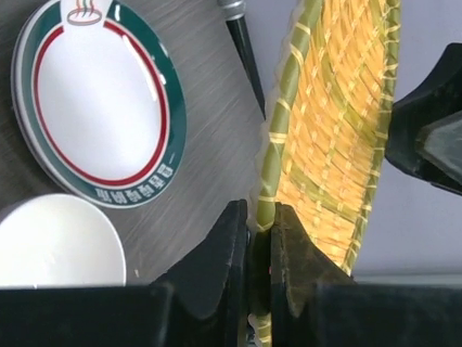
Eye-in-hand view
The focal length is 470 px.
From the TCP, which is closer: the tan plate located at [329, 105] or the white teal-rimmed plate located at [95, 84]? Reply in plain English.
It's the tan plate.
